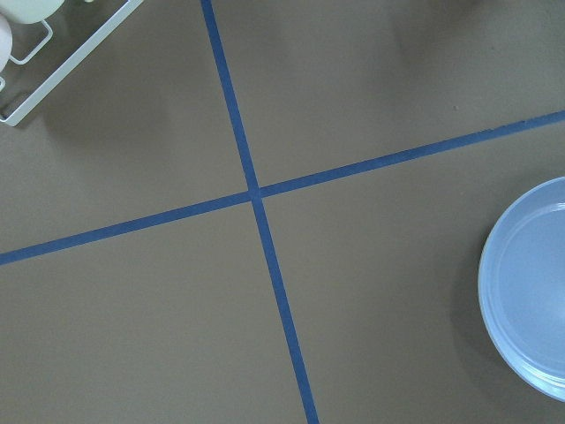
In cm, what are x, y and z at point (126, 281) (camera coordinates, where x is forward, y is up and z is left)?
(37.6, -6.1, 14.3)

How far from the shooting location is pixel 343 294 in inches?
14.87

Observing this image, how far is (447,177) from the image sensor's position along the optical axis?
38.8 centimetres

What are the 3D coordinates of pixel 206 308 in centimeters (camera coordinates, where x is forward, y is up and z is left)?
(37.5, -8.6, 7.0)

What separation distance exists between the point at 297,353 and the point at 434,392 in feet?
0.42

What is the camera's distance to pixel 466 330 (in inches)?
14.85

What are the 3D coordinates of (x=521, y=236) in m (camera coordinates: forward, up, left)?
(0.379, -0.020, -0.221)

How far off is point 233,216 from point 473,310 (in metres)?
0.24

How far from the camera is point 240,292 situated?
14.83 inches

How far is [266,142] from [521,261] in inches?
10.30

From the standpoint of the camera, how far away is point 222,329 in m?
0.37

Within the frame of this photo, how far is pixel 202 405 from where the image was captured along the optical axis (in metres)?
0.37

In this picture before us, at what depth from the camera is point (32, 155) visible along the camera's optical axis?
1.262 feet

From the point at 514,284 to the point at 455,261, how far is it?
58 mm

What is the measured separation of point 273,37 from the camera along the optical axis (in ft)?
1.30

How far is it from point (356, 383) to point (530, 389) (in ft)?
0.53

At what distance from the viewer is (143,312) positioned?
0.38 meters

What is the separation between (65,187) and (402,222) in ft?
1.03
